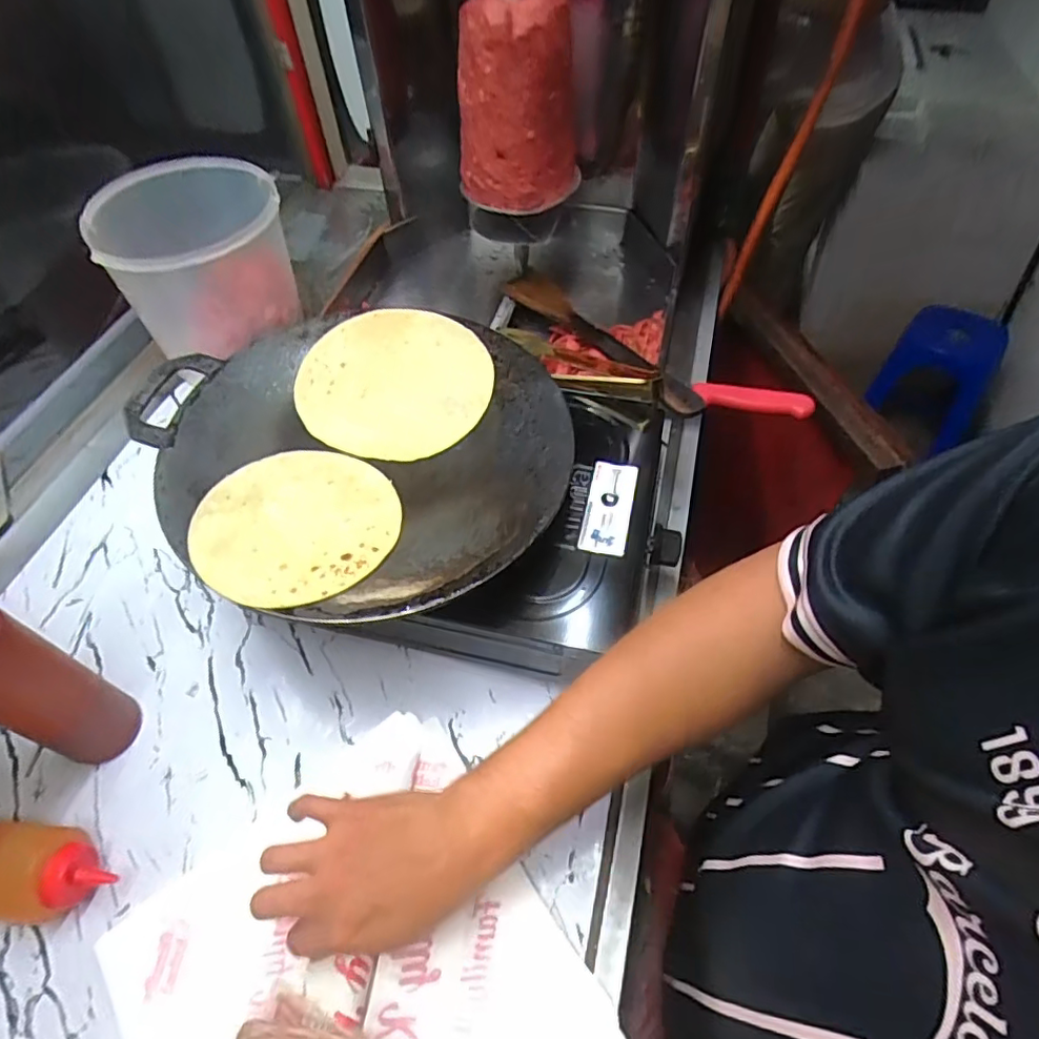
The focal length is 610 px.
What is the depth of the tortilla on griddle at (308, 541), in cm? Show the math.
Edge pixels: (187, 533), (401, 533)
Real span ≈ 16.5 cm
Span in the image = 401 - 187 = 214 px
Distance from the camera = focal length × real span / span in the image = 610 × 16.5 / 214 = 47.0 cm
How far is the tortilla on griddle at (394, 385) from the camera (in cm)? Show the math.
Edge pixels: (293, 386), (494, 386)
Real span ≈ 18.7 cm
Span in the image = 494 - 293 = 201 px
Distance from the camera = focal length × real span / span in the image = 610 × 18.7 / 201 = 56.8 cm
